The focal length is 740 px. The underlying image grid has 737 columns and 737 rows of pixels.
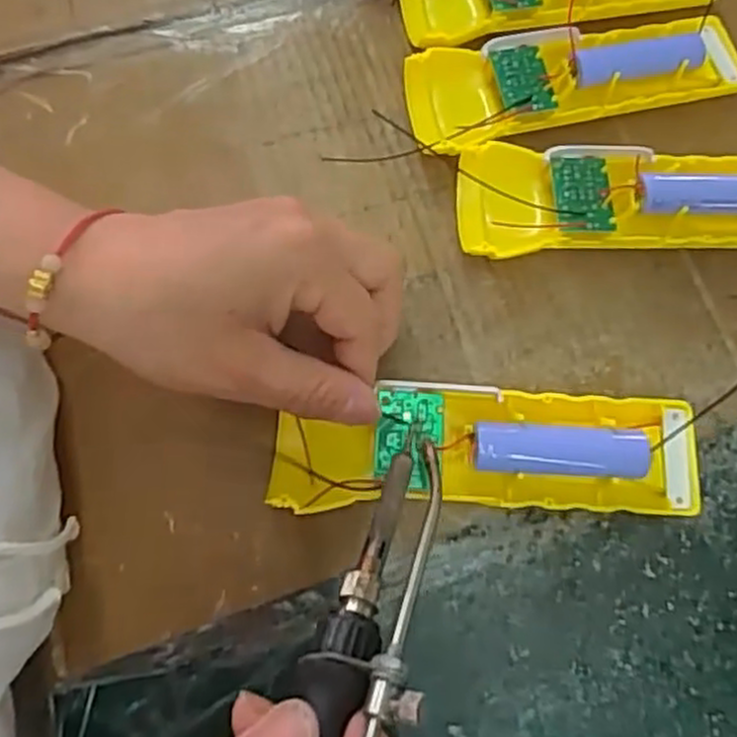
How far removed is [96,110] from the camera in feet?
1.112

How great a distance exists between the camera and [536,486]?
0.289m

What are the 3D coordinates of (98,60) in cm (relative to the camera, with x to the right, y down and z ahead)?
(-12.9, -14.8, 33.6)

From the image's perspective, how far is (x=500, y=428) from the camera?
28.0cm

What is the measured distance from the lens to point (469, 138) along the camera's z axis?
306mm

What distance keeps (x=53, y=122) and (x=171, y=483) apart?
0.573ft

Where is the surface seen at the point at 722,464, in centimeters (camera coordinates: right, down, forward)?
(14.3, 3.5, 30.4)

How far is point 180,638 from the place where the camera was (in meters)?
0.306

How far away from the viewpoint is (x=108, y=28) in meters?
0.334

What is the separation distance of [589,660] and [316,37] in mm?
292

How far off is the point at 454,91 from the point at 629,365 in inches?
5.72

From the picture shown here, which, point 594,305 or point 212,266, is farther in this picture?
point 594,305

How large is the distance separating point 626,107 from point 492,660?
23.3cm

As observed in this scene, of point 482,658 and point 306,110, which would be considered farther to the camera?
point 306,110

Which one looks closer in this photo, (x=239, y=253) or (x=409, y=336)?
(x=239, y=253)

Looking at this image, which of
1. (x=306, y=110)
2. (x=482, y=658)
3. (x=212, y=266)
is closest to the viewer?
(x=212, y=266)

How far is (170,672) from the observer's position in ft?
1.001

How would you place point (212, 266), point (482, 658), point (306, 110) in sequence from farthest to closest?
point (306, 110), point (482, 658), point (212, 266)

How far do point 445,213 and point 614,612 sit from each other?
0.171m

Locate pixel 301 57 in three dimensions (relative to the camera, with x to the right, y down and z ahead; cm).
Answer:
(-3.3, -15.4, 34.0)

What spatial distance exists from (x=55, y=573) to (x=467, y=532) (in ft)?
0.472

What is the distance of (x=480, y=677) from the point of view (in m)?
0.300

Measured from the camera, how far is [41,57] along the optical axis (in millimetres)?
332
